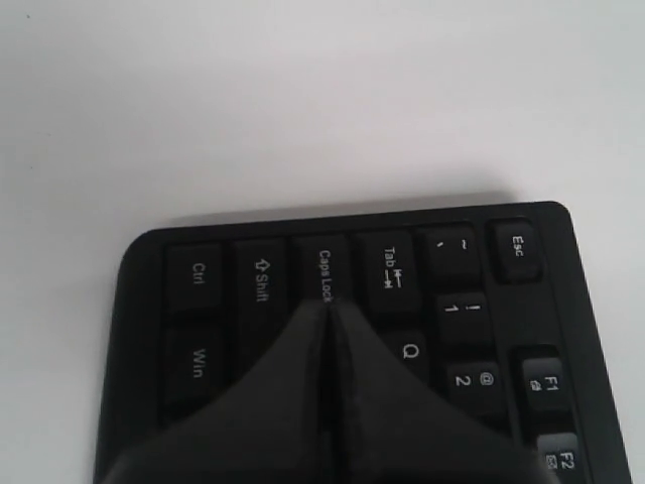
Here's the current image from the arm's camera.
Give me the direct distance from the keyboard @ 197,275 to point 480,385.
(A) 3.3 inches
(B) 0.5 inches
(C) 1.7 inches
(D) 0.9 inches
A

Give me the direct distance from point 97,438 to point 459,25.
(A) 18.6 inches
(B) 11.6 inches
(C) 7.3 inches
C

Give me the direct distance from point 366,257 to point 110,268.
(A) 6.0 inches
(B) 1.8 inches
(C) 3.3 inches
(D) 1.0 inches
C

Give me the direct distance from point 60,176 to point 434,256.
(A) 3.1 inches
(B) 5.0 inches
B

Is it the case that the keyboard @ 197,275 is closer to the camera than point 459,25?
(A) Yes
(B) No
A

